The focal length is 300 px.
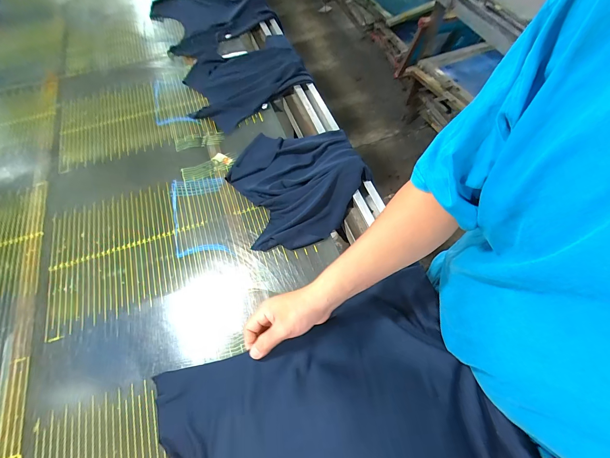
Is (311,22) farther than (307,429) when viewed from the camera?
Yes

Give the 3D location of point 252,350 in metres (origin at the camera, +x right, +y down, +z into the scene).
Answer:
(-0.075, 0.174, 0.423)

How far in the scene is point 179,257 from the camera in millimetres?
581

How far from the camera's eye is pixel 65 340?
51.2 cm

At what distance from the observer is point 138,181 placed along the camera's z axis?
0.738 meters

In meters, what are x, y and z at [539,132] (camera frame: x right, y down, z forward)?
(0.189, -0.077, 0.239)

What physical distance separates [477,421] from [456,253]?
0.736 feet

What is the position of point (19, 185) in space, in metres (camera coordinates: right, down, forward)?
(-0.679, -0.103, 0.702)

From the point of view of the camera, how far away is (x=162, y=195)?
2.130 ft

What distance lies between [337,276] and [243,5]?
0.964m

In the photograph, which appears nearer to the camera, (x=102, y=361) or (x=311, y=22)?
(x=102, y=361)

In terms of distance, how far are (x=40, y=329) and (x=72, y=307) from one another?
6.1 cm

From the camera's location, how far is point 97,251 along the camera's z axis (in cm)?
58.4

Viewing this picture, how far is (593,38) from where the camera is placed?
19.6 cm

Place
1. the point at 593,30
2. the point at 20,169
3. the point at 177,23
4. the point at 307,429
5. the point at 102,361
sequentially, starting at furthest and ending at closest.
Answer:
the point at 177,23 > the point at 20,169 > the point at 102,361 > the point at 307,429 > the point at 593,30

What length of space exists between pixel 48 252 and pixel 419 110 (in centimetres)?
163.4

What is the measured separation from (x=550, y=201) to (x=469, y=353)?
22.5cm

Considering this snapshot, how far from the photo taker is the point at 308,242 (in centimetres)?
58.4

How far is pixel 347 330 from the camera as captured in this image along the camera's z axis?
0.456 meters

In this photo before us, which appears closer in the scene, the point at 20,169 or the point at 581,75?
the point at 581,75

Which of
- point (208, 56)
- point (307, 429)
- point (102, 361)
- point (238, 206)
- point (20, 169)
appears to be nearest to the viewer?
point (307, 429)

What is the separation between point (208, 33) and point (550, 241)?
101.9 cm

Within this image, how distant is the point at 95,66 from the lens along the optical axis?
923 mm
